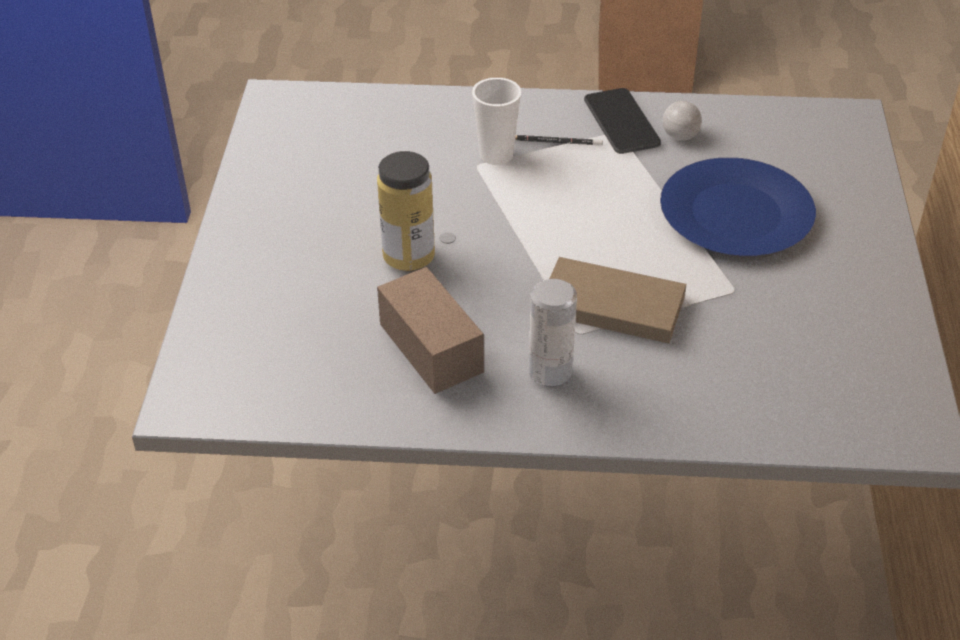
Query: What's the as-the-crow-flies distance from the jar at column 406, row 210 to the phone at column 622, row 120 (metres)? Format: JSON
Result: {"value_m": 0.45}
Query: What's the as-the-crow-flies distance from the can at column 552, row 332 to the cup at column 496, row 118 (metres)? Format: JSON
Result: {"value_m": 0.43}
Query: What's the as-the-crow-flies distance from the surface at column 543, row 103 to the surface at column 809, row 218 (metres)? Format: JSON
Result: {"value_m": 0.45}
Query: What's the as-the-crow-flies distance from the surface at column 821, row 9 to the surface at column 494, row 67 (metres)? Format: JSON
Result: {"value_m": 0.92}
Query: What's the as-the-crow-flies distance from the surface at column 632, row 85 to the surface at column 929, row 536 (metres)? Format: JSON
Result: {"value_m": 1.61}
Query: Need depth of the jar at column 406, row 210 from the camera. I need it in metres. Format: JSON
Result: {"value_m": 1.72}
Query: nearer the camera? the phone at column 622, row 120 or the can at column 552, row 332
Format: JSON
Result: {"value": "can"}
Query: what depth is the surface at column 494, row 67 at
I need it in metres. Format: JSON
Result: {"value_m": 3.50}
